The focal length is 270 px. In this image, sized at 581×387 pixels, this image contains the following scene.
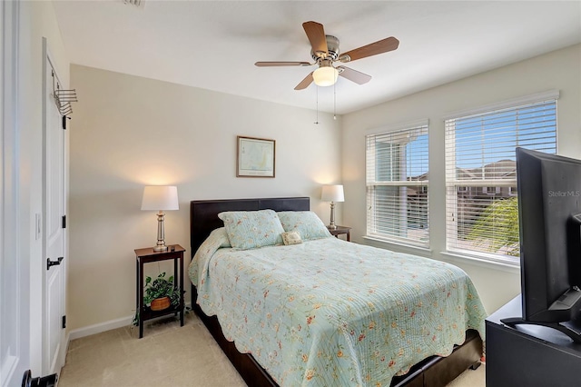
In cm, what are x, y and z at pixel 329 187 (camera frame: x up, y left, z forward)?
(9, -58, 402)

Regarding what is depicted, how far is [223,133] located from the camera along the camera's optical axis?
3.40 m

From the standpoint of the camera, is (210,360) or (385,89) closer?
(210,360)

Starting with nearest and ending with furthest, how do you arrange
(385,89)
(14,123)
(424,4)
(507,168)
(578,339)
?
(14,123)
(578,339)
(424,4)
(507,168)
(385,89)

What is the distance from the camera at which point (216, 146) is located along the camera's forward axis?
3350 mm

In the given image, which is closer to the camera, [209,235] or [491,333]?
[491,333]

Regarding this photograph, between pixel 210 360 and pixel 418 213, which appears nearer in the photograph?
pixel 210 360

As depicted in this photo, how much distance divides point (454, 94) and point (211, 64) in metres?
2.63

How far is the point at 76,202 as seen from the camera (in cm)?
258

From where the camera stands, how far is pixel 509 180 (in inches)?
105

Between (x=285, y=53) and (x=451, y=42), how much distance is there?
137 cm

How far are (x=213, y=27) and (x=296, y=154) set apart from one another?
2.20 meters

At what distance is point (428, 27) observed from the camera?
204 cm

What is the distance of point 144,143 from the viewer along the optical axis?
2904 millimetres

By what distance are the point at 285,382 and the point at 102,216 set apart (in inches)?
92.8

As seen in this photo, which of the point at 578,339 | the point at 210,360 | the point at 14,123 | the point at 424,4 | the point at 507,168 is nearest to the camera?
the point at 14,123

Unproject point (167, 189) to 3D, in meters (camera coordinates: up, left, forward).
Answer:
(0.04, 1.21, 2.69)

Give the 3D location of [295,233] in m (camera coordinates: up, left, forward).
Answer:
(-0.45, -0.06, 3.11)

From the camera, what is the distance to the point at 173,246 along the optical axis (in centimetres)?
293

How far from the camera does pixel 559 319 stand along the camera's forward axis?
97cm

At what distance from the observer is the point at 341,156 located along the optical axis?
4543mm

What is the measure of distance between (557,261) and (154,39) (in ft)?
9.18

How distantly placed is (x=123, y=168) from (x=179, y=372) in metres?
1.98
